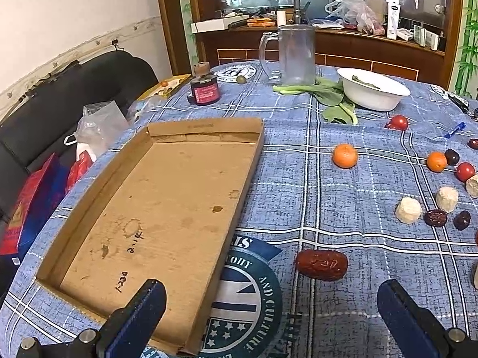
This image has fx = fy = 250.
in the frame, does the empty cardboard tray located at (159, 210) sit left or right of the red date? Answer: left
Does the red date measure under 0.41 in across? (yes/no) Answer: no
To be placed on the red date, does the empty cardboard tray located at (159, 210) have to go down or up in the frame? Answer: down
